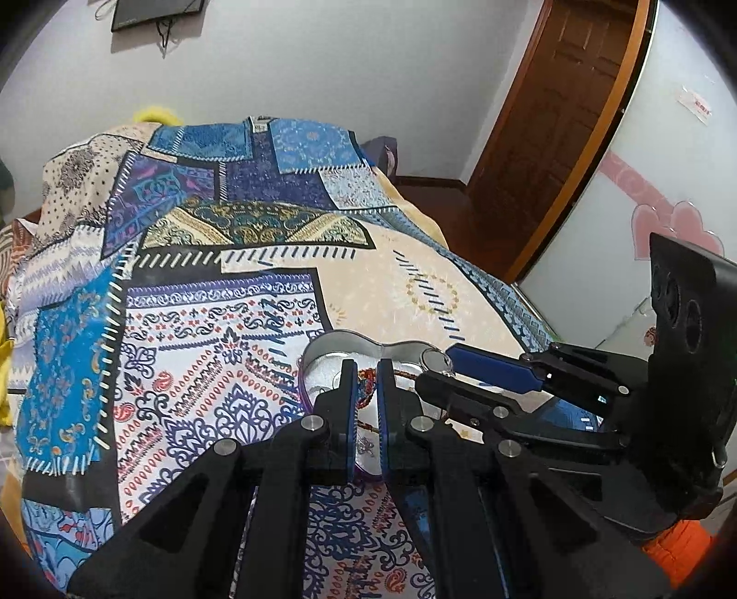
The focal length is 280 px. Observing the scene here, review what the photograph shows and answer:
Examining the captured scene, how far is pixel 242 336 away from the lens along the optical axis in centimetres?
19.1

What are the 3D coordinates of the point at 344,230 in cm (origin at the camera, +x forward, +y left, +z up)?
(30.2, 2.7, 7.3)

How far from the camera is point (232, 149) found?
1.731ft

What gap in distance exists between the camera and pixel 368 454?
5.35 inches

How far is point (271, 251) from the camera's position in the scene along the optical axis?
243 mm

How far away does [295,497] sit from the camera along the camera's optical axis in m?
0.051

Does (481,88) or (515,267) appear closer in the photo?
(515,267)

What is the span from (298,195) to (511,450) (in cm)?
52.8

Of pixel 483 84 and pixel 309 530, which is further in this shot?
pixel 483 84

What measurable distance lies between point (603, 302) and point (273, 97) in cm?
162.9

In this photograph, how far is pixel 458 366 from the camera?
0.513ft

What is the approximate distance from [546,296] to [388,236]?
1.044 meters

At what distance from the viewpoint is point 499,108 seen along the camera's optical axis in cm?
152.3

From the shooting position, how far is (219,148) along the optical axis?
20.26 inches

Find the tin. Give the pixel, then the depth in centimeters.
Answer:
[341,341], 18.7 centimeters

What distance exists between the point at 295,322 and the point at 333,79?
1.352 m

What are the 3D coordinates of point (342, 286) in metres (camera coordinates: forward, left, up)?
(0.252, 0.024, 0.009)

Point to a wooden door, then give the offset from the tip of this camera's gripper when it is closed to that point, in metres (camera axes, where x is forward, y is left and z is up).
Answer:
(552, 115), offset (1.070, -1.136, 1.159)

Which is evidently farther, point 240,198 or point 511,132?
point 511,132
